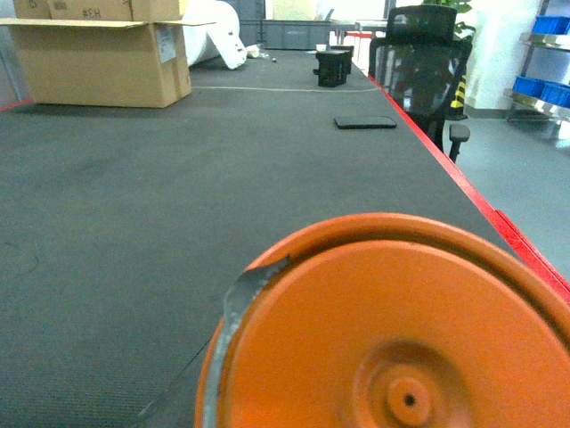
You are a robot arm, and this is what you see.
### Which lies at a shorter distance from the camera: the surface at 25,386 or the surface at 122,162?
The surface at 25,386.

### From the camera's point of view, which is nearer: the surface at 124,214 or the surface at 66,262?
The surface at 66,262.

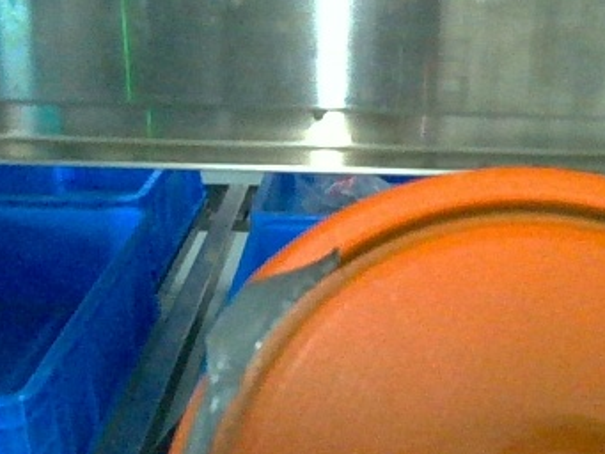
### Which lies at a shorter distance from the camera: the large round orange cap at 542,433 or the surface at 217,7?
The large round orange cap at 542,433.

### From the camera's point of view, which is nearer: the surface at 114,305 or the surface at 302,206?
The surface at 114,305.

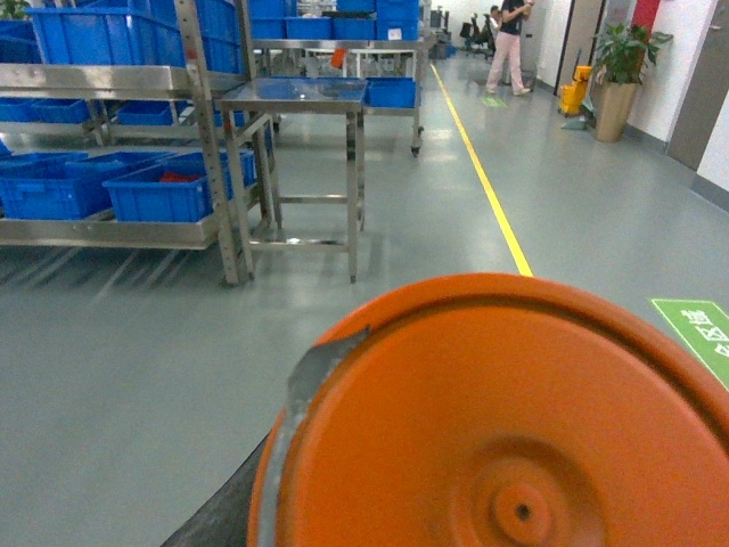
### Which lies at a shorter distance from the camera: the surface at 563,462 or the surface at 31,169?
The surface at 563,462.

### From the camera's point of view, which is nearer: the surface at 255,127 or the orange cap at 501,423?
The orange cap at 501,423.

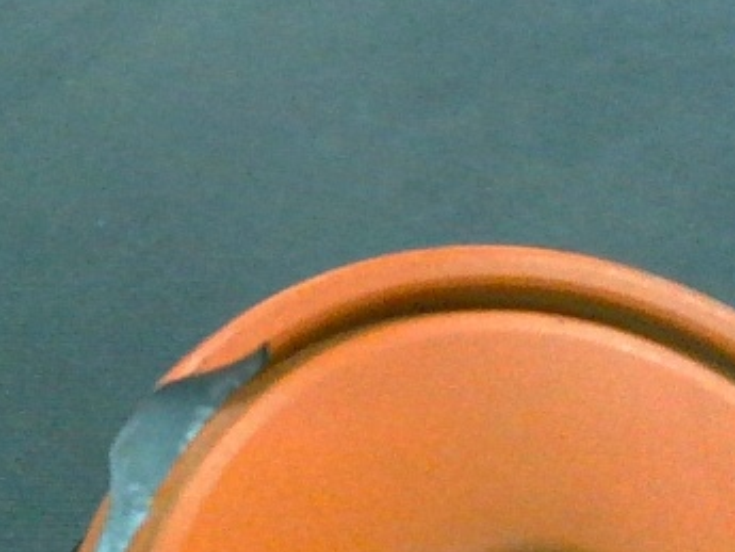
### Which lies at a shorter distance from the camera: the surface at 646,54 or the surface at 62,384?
The surface at 62,384.

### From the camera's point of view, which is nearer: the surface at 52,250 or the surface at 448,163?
The surface at 52,250.

